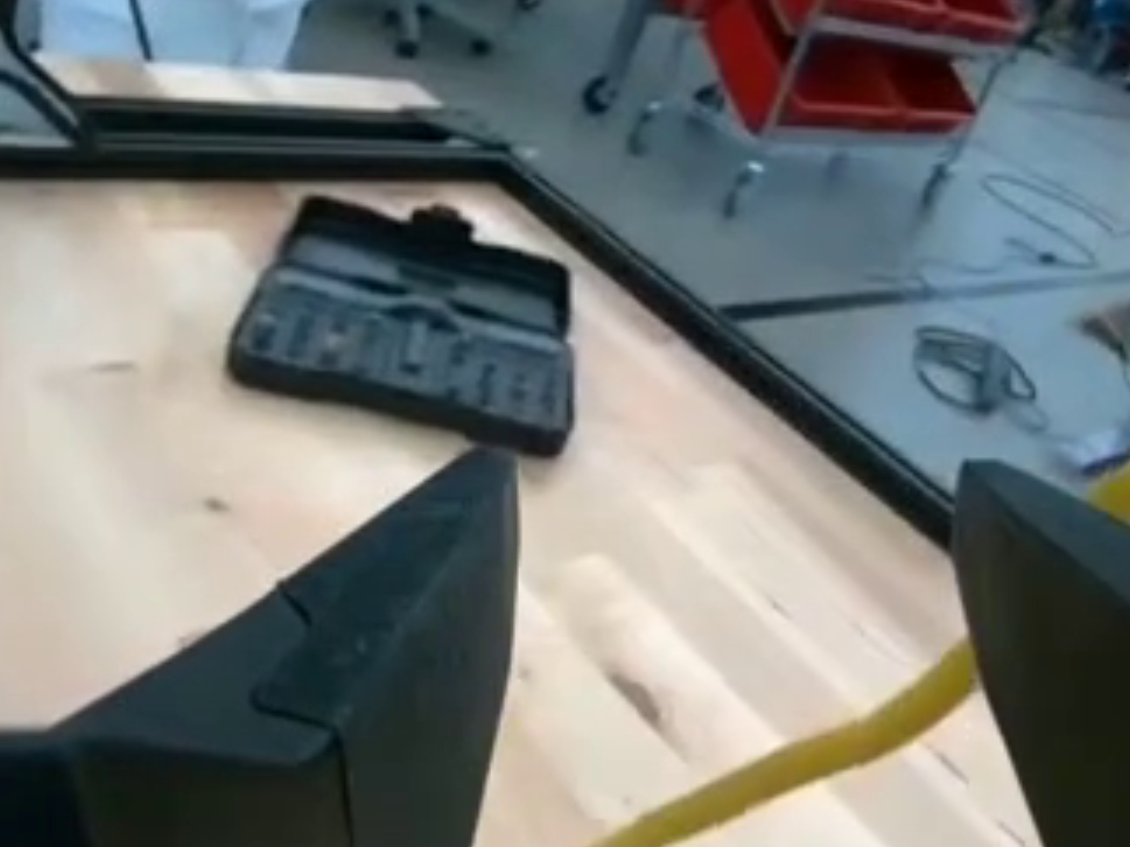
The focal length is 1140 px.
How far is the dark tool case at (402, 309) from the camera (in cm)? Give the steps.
Real size ≈ 15.3 cm
Endpoints: (264, 276), (570, 350)
Apparent size = √((570 − 264)² + (350 − 276)²) = 315 px
Distance from the camera = focal length × real size ÷ apparent size = 1140 × 15.3 ÷ 315 = 55.4 cm
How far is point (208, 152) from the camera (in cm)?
64.7
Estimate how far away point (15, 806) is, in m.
0.035
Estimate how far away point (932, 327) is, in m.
2.961
